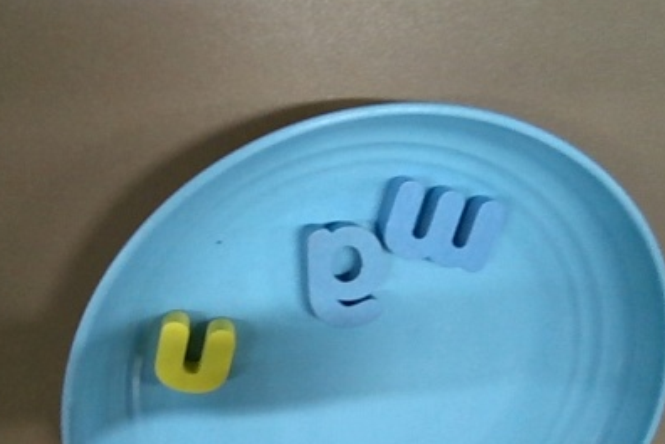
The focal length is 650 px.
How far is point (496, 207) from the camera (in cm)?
19.8
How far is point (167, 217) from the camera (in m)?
0.171
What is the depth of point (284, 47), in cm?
18.3
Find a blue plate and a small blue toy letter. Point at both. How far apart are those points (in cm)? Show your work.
Blue plate: pixel (502, 387), depth ≈ 23.0 cm
Small blue toy letter: pixel (346, 256), depth ≈ 20.2 cm
Difference in the image plane ≈ 7.4 cm
Depth difference = 23.0 − 20.2 = 2.8 cm
Total distance = √(difference in the image plane² + depth difference²) = √(7.4² + 2.8²) = 7.9 cm
